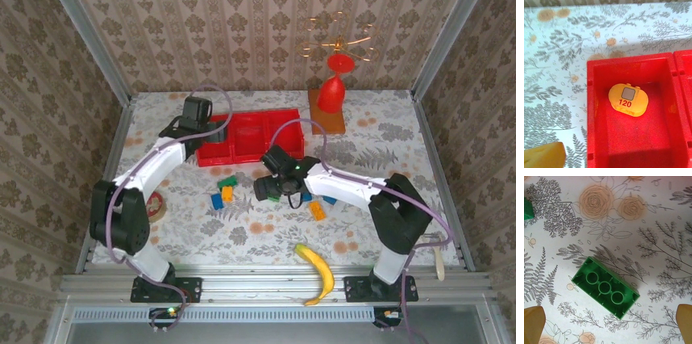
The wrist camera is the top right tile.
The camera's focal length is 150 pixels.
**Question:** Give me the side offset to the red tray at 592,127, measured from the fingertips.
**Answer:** left 4.6 centimetres

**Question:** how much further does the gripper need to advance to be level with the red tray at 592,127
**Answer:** 7.4 centimetres

